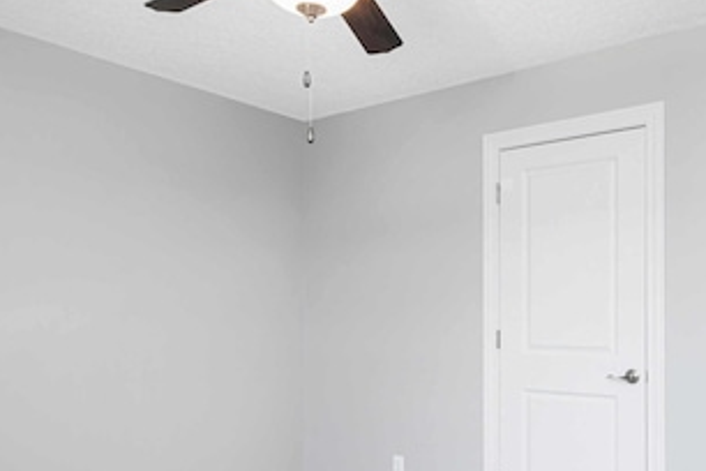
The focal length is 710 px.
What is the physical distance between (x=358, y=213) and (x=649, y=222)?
177 cm

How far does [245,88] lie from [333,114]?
1.99ft

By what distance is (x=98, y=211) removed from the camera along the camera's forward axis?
3582 mm

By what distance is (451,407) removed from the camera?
3.63m

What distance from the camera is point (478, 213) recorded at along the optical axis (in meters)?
3.63

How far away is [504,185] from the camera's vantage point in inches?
139

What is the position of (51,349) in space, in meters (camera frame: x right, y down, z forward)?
(-1.35, 0.53, 3.35)

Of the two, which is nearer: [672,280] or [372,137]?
[672,280]

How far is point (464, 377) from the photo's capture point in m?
3.59

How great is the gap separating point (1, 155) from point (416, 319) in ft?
6.82

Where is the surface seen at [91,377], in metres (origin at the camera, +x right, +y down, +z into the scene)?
(-1.22, 0.69, 3.47)

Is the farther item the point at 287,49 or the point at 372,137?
the point at 372,137

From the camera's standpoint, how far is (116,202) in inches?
144

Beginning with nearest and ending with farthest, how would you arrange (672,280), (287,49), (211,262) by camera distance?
(672,280)
(287,49)
(211,262)

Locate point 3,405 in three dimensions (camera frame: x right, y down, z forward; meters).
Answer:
(-1.48, 0.74, 3.17)

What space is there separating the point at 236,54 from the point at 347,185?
1.09 metres

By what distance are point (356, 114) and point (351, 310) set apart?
3.78ft

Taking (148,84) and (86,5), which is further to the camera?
(148,84)

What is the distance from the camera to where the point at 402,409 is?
12.6 feet

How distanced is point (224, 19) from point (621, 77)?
1.72 metres

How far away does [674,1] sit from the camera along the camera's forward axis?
2711 millimetres

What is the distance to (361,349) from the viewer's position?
4.10 m

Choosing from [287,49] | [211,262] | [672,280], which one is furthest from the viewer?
[211,262]
